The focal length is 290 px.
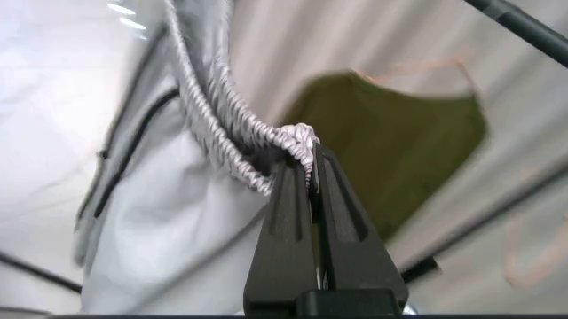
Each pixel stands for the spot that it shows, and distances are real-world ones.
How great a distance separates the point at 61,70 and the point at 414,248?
1.93 m

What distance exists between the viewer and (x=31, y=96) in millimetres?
1263

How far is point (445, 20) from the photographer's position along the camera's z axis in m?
1.03

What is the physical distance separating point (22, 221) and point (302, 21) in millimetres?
1341

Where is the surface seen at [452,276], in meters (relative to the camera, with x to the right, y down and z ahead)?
(0.738, 0.522, 1.283)

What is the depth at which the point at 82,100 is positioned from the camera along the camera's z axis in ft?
4.53

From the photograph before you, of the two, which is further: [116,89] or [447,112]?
[116,89]

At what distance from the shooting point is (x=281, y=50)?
1462 mm

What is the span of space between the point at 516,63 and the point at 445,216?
0.62m

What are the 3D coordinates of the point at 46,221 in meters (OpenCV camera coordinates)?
(-0.798, 0.209, 0.952)

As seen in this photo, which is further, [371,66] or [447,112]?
[371,66]

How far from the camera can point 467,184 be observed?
1117 millimetres

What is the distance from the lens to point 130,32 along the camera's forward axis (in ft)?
6.50

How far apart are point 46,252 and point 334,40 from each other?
1350 mm

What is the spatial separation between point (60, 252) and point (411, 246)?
1.36 m

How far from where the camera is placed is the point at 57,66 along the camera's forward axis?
145.4 cm

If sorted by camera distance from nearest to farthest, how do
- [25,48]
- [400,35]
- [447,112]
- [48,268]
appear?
[447,112] < [48,268] < [400,35] < [25,48]

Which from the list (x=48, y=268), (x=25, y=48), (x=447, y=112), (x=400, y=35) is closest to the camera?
(x=447, y=112)

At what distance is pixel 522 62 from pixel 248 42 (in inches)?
47.52

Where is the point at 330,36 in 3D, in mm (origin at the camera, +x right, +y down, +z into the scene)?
(206, -558, 1330)

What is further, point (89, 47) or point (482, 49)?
point (89, 47)

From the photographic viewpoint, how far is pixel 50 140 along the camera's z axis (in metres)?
1.16

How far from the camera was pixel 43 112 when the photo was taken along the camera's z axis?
123.9 centimetres
